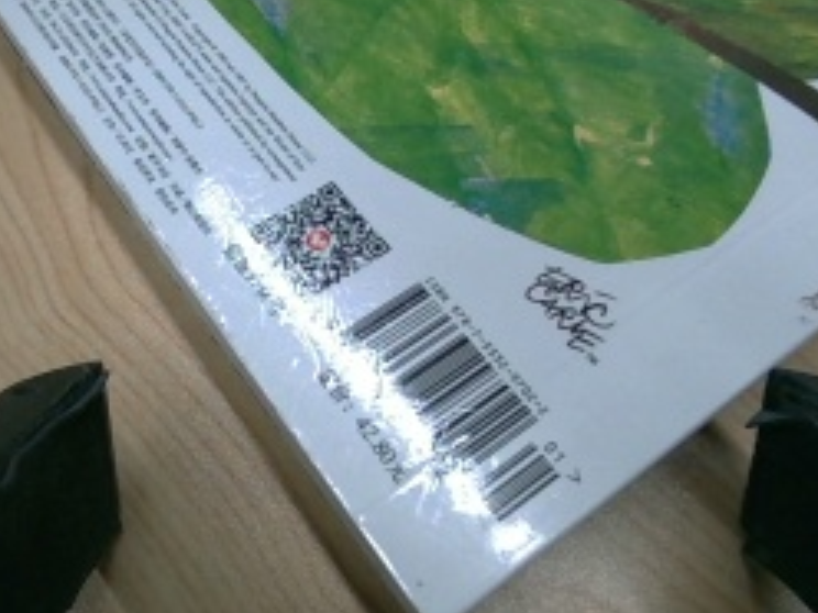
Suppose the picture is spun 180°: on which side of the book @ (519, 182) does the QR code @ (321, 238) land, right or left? right
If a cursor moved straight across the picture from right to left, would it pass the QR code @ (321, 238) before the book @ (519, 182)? no
